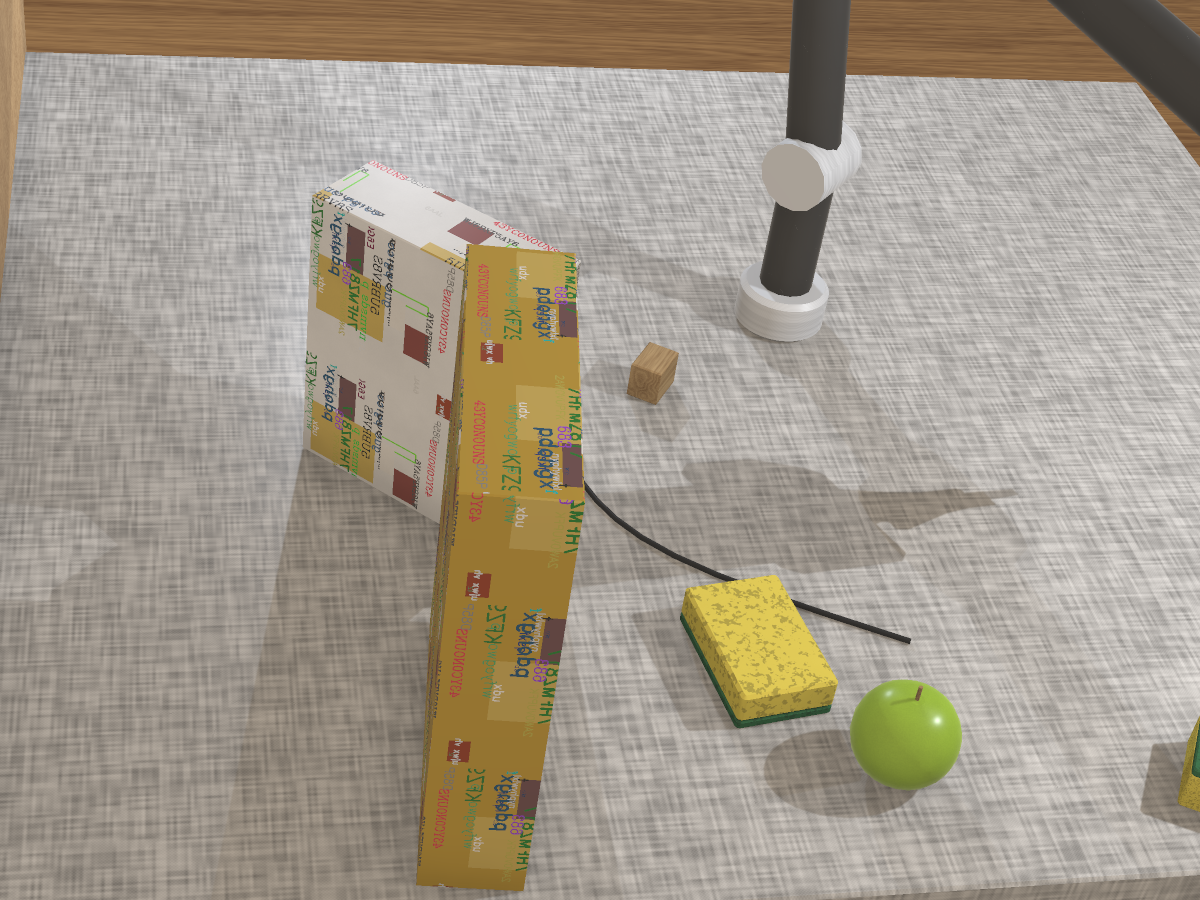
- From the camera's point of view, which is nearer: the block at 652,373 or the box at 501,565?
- The box.
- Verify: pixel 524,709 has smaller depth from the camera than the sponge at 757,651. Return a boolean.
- True
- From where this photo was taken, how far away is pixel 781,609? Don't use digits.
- One hundred twenty-two centimetres.
